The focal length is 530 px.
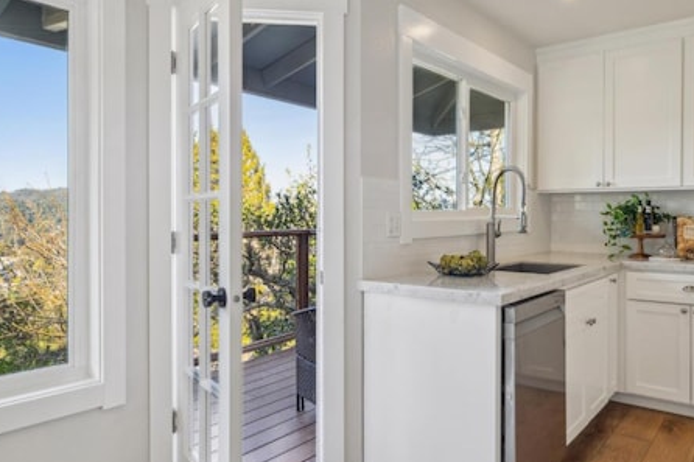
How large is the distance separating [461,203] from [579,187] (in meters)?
1.08

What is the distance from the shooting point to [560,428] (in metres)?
2.33

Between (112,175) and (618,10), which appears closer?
(112,175)

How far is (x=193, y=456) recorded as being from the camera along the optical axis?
2.07 metres

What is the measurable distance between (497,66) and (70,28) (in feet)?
7.92

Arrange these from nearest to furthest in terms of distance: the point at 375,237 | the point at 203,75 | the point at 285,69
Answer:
1. the point at 203,75
2. the point at 375,237
3. the point at 285,69

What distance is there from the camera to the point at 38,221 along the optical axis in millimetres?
1966

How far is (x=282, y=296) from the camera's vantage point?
469 centimetres

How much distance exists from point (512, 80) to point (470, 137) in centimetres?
57

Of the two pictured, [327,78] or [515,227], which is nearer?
[327,78]

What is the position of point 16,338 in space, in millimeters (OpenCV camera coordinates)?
(-1186, 384, 1910)

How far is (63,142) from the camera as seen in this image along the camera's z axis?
2015 millimetres

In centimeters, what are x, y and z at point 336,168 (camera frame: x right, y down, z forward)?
(-4, -27, 228)

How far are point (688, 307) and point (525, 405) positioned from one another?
5.59ft

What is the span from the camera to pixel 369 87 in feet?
7.67

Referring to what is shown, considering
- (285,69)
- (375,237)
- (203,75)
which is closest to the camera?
(203,75)

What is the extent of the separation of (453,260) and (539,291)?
41cm

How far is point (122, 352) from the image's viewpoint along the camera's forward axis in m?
2.09

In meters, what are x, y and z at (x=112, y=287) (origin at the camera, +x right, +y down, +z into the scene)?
(-0.91, 0.22, 2.06)

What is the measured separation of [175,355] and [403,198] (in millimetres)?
1237

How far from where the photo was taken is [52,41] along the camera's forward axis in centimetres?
197

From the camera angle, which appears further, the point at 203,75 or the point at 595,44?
the point at 595,44

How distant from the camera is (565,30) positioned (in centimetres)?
348
